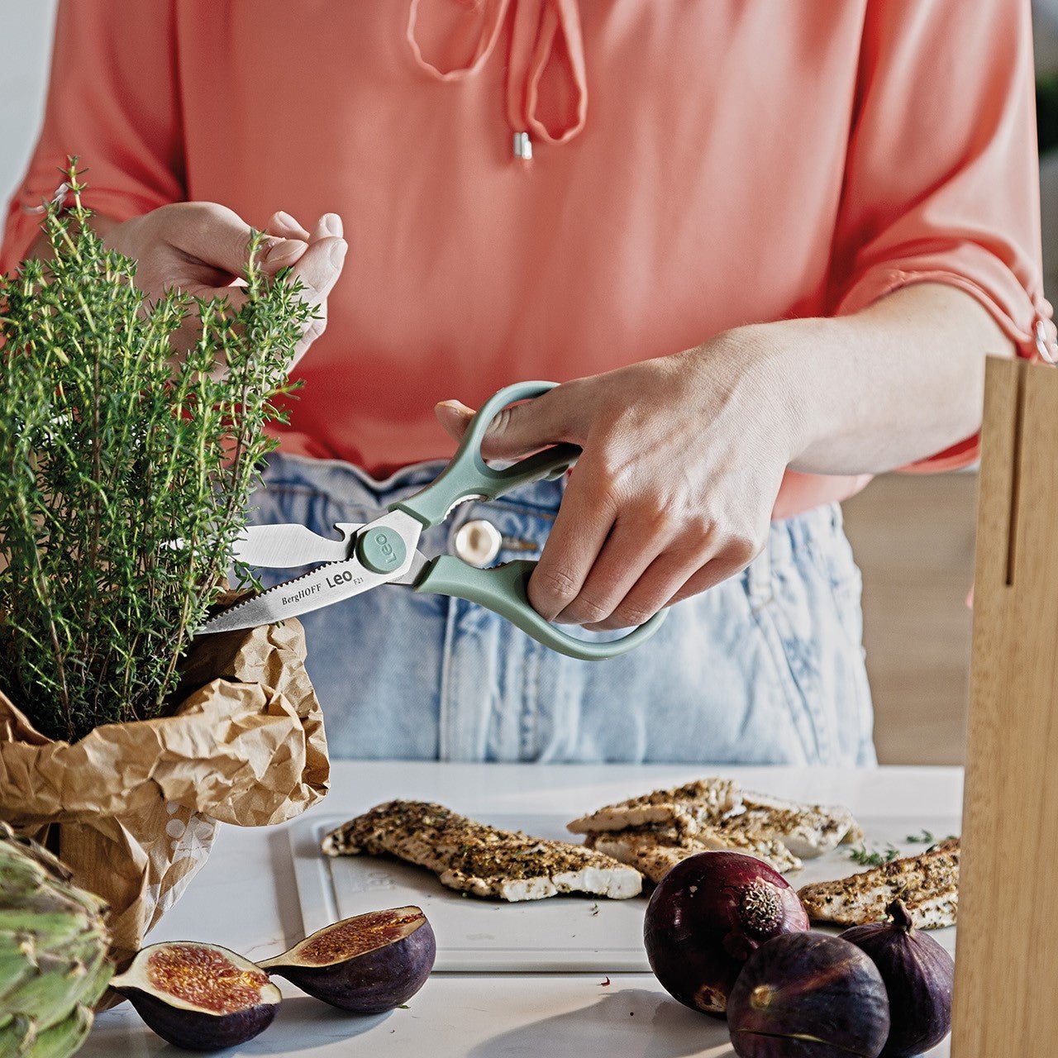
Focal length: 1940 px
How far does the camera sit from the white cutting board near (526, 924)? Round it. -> 82 cm
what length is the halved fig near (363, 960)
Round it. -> 6 cm
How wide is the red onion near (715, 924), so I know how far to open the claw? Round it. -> 6 cm
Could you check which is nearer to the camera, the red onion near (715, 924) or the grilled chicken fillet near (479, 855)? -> the red onion
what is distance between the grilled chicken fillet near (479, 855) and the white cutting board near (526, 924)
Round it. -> 5 cm
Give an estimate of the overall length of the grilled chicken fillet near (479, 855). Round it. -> 14 cm
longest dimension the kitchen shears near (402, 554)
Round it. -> 19 cm
